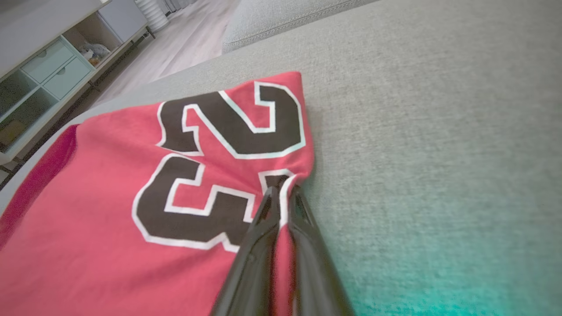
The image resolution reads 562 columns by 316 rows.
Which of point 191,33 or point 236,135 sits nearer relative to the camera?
point 236,135

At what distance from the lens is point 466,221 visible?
0.073 meters

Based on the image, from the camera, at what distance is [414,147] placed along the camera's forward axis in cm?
9.4

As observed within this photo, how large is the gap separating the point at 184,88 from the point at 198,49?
1.684m

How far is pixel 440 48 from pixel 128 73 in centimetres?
250.4

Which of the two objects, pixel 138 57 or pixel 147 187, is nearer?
pixel 147 187

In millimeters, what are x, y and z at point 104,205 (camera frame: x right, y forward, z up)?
(-95, 113, -16)

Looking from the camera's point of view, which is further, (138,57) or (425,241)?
(138,57)

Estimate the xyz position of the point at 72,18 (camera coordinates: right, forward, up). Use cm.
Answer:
(-197.1, 190.2, 148.3)

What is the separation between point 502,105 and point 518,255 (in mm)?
67

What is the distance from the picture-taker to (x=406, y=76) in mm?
121

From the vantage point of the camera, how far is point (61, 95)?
155.9cm

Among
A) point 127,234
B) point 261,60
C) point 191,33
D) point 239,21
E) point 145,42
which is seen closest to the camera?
point 127,234

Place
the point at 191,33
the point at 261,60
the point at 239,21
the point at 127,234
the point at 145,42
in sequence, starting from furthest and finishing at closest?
the point at 145,42 → the point at 191,33 → the point at 239,21 → the point at 261,60 → the point at 127,234

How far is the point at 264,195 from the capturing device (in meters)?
0.090

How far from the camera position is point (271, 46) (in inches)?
8.88

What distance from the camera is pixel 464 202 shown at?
0.077m

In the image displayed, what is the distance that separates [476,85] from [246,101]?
11.2 cm

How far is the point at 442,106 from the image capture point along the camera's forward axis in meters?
0.101

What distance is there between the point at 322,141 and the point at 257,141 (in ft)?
0.116

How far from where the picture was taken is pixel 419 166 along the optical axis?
0.089 metres

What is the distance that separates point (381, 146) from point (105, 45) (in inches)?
117.23

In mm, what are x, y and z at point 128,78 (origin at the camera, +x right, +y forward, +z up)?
(-1342, 1858, 852)
